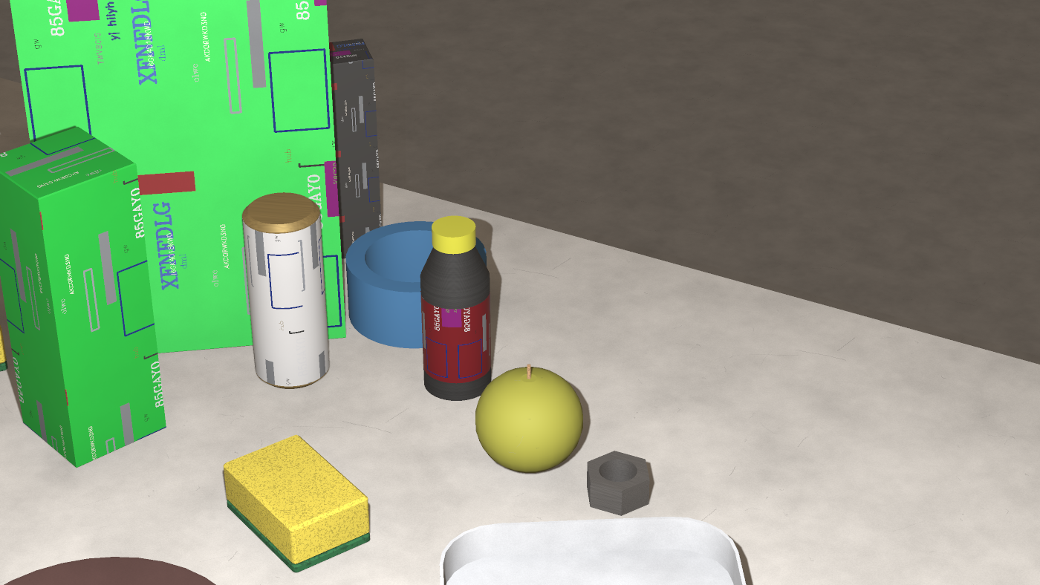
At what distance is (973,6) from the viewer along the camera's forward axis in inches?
155.51

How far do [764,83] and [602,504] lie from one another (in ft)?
7.823

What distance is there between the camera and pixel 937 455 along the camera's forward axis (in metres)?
1.425

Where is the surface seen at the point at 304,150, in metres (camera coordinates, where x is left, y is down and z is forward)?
(0.150, -0.099, 1.471)

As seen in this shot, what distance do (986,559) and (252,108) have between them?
0.572 meters

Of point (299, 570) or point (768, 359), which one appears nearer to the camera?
point (299, 570)

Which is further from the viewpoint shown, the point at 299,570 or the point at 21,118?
the point at 21,118

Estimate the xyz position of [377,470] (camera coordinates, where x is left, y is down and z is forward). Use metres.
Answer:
(0.095, 0.119, 1.415)

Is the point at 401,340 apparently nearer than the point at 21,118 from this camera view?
Yes

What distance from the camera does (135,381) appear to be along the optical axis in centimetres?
142.3

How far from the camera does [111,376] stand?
1.407 m

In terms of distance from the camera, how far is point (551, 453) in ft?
4.530

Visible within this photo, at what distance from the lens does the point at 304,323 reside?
147.0 centimetres

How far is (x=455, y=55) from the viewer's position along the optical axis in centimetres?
378.1

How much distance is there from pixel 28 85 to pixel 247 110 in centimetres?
14.7

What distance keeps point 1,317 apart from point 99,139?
0.693 ft

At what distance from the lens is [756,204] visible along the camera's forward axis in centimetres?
330.5
